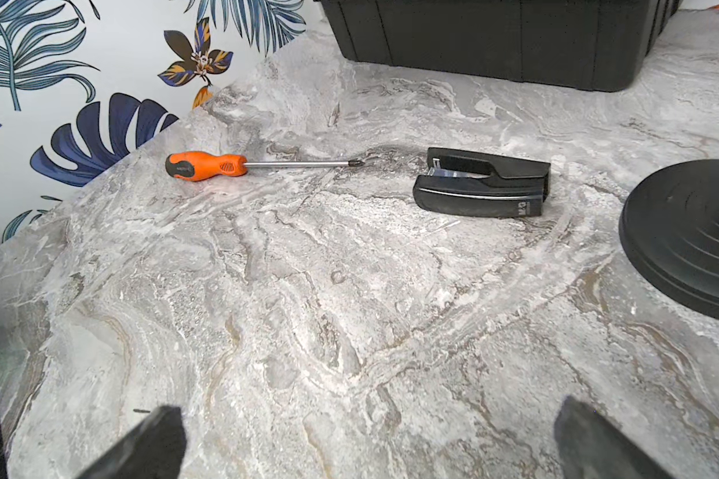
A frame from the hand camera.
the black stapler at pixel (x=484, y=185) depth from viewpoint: 30.4 cm.
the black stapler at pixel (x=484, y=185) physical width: 4.9 cm.
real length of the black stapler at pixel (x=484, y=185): 10.2 cm.
